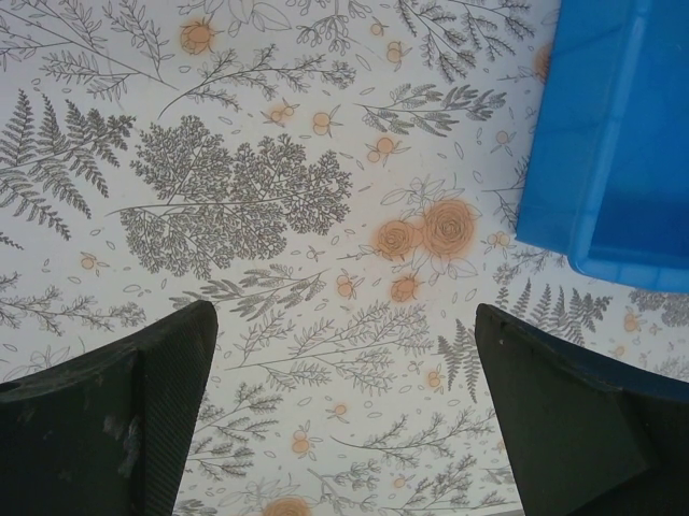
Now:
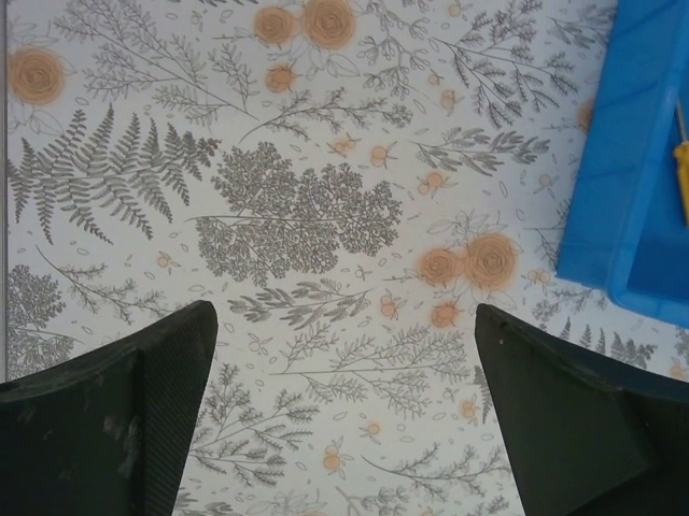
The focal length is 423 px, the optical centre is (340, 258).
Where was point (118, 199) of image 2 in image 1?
[20, 196]
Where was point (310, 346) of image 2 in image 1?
[266, 336]
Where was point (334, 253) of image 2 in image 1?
[281, 235]
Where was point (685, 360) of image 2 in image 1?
[637, 308]
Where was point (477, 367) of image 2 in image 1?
[441, 337]
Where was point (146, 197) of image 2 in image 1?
[55, 191]
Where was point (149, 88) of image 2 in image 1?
[33, 57]
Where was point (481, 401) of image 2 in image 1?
[446, 369]
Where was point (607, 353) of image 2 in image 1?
[567, 310]
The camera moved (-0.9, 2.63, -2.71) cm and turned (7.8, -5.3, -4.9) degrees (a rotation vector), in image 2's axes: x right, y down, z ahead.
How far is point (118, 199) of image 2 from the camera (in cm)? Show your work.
In image 1: (20, 196)
Lens distortion: small
Corrected for the turn = (20, 196) rotated by (-7.8, 5.3, 4.9) degrees = (85, 233)
Shift in y = 233 - 199 = 34 px
Pixels from centre = 233 - 258 = -25 px
Depth = (focal length * move down - pixels from centre * move ahead) / shift = (423 * 2.63 - (-25) * (-2.71)) / 34 = (1112.49 - 67.75) / 34 = 1044.74 / 34 = 30.7 cm
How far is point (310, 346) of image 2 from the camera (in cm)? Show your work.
In image 1: (266, 336)
Lens distortion: small
Corrected for the turn = (266, 336) rotated by (-7.8, 5.3, 4.9) degrees = (295, 391)
Shift in y = 391 - 346 = 45 px
Pixels from centre = 391 - 258 = 133 px
Depth = (focal length * move down - pixels from centre * move ahead) / shift = (423 * 2.63 - 133 * (-2.71)) / 45 = (1112.49 - (-360.43)) / 45 = 1472.92 / 45 = 32.7 cm
